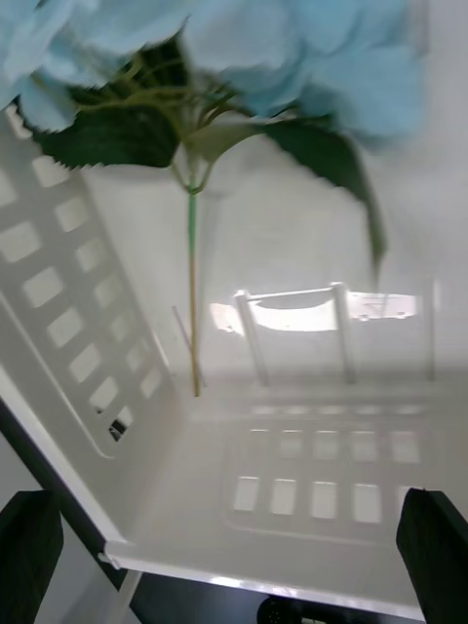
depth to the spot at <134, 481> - 10 in
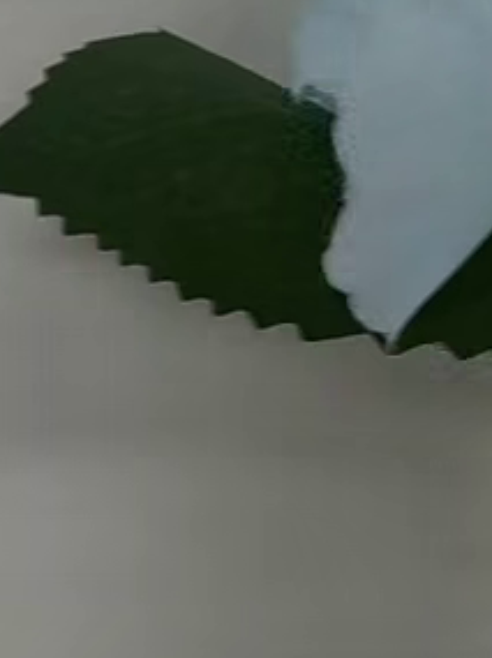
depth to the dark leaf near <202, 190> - 4 in
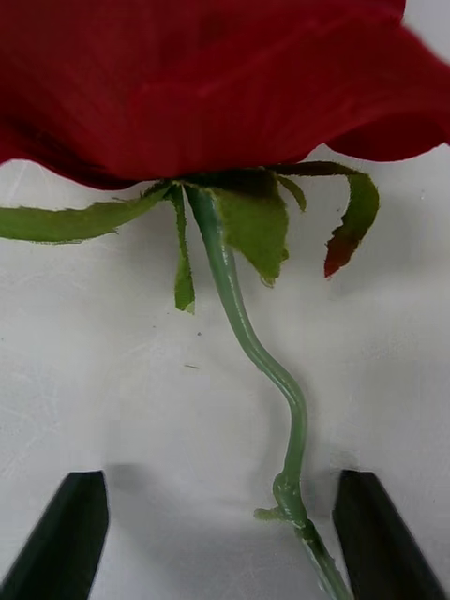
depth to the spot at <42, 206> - 4 in
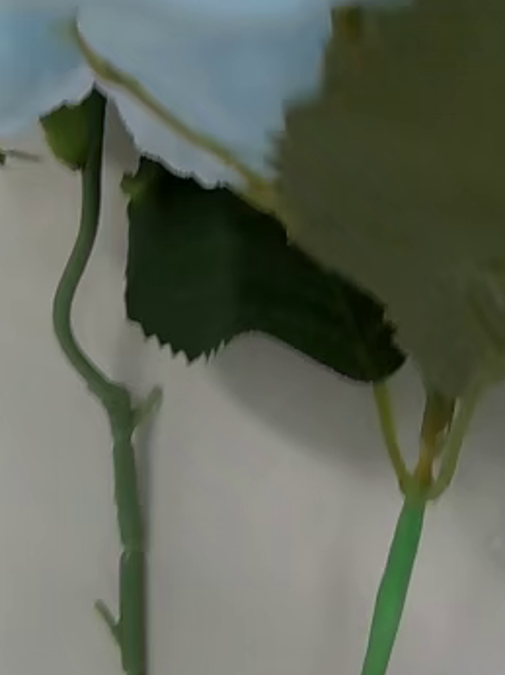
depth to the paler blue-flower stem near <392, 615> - 6 in
